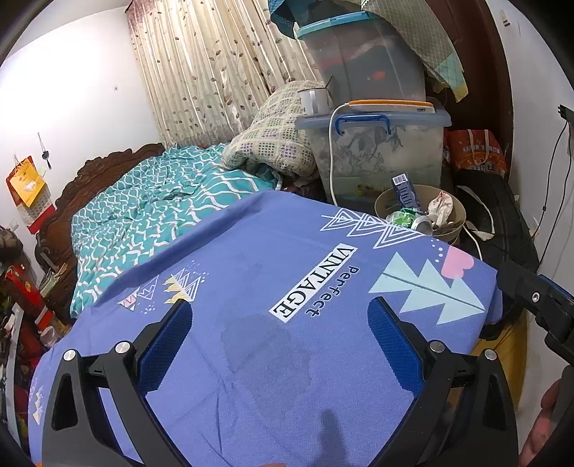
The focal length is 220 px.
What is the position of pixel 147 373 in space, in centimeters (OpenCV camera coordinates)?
(-4.8, 4.7, 5.8)

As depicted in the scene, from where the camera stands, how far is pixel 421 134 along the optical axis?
0.428 metres

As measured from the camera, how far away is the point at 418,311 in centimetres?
22.3

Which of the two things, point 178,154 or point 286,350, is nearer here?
point 286,350

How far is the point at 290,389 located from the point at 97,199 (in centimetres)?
218.0

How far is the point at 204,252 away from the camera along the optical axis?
51.0cm

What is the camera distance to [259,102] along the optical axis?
4.208 feet

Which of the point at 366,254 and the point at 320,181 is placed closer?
the point at 366,254

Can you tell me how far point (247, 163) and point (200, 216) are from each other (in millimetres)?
345

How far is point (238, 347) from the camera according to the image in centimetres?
26.3

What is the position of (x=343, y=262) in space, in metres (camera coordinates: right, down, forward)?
(0.097, 0.031, 0.336)

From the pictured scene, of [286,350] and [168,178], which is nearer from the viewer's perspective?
[286,350]

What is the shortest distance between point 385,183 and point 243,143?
19.51 inches

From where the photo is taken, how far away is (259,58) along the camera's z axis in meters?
1.033

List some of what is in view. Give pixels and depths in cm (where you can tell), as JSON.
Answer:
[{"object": "blue carton", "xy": [404, 190], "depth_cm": 43.3}, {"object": "blue-purple printed cloth", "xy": [268, 288], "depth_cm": 34.1}, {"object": "white cable", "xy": [331, 162]}, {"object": "green can", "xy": [412, 219], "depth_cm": 38.8}, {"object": "beige trash bin", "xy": [455, 211], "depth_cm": 38.2}]

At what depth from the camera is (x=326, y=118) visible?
528mm

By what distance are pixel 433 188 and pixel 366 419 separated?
51.1 cm

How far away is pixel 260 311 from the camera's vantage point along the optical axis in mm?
305
